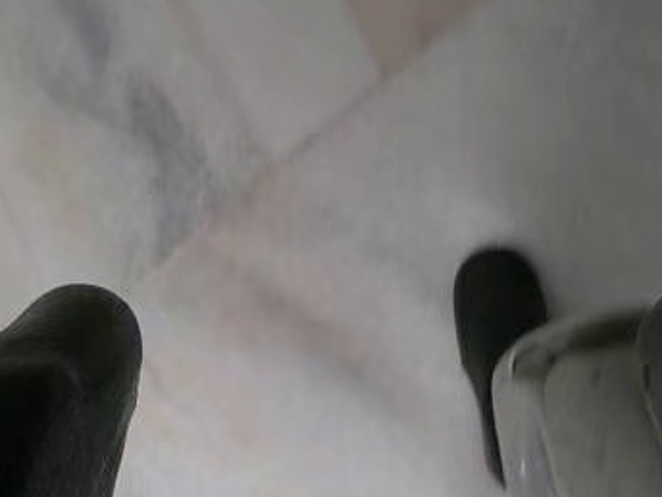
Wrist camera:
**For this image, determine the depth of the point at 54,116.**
The camera is separated from the point at 54,116 by 66.6 cm.

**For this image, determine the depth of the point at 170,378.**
The camera is separated from the point at 170,378 by 67.3 cm.

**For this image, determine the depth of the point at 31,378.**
The camera is separated from the point at 31,378 by 7.6 cm.

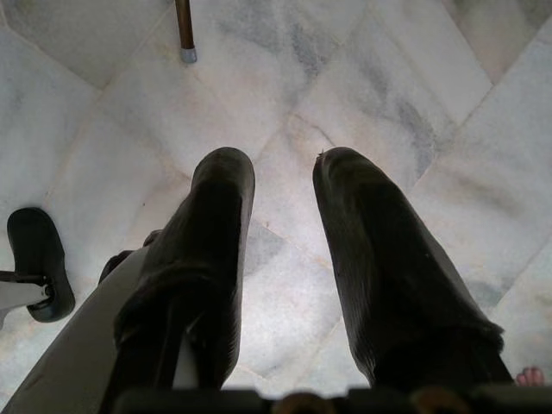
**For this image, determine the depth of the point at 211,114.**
The camera is separated from the point at 211,114 by 62.9 cm.

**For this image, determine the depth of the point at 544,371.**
The camera is separated from the point at 544,371 by 77.4 cm.

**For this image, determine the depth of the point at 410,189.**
The camera is separated from the point at 410,189 by 70.0 cm.

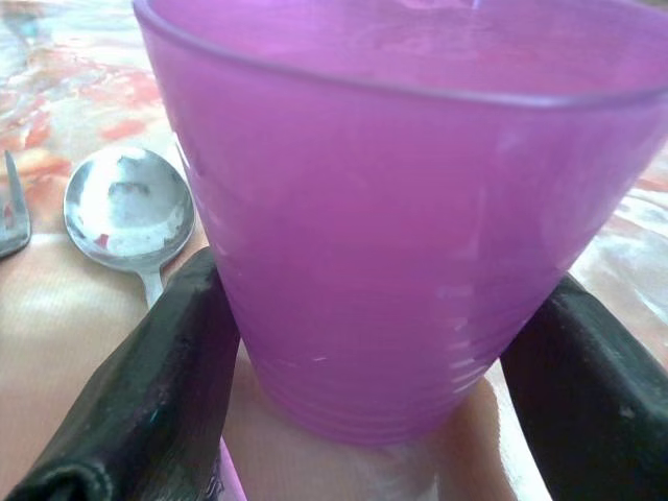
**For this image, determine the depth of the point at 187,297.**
The camera is separated from the point at 187,297 by 6.9 cm.

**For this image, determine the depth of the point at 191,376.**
The camera is separated from the point at 191,376 by 6.2 cm.

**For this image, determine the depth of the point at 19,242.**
The camera is separated from the point at 19,242 by 13.1 cm.

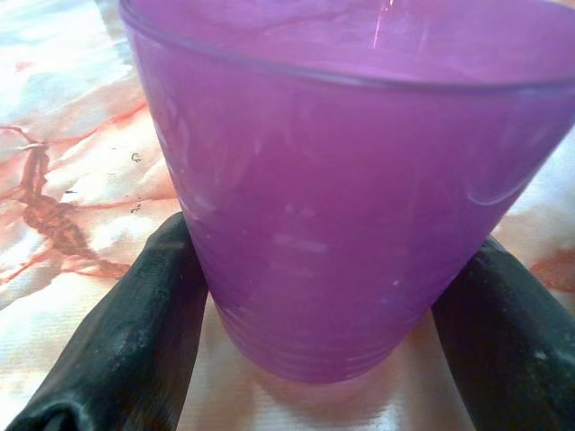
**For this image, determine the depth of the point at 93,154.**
The camera is separated from the point at 93,154 by 16.6 cm.

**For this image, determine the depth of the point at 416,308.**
The camera is separated from the point at 416,308 by 7.7 cm.

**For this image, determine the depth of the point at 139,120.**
The camera is separated from the point at 139,120 by 18.3 cm.

